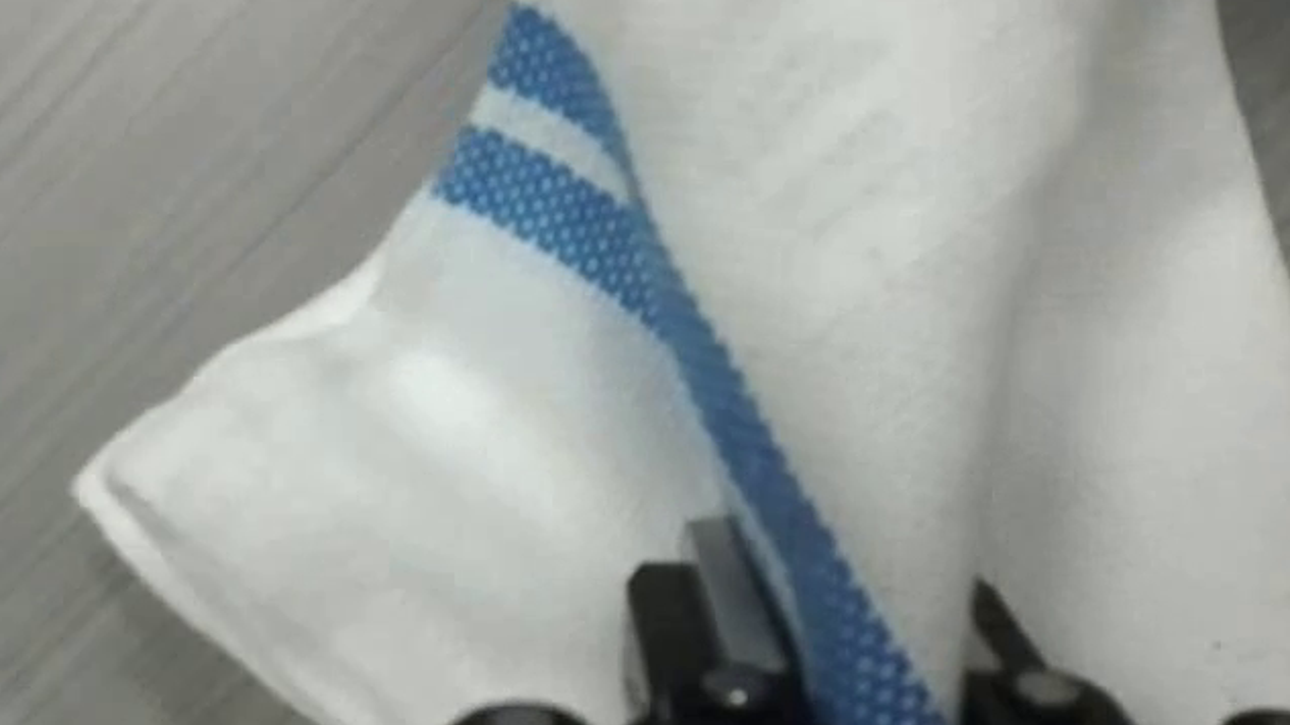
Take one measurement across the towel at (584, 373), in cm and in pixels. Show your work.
True size ~ 14.9 cm
Opposite edges: (93, 516), (1255, 178)
Apparent size = sqrt((1255 - 93)**2 + (516 - 178)**2) = 1210 px
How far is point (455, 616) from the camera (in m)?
0.19
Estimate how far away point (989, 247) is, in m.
0.14
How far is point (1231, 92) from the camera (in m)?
0.17
